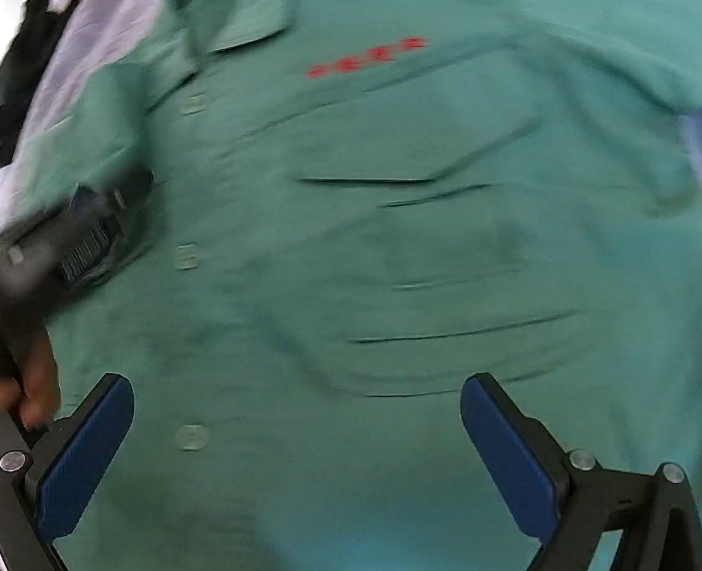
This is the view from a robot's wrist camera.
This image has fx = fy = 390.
estimated depth of the green button-up work shirt at column 432, row 228 (m): 0.190
the surface at column 210, row 86 range from camera (m): 0.247
the surface at column 608, row 395 distance from the green button-up work shirt at column 432, row 228 (m): 0.121
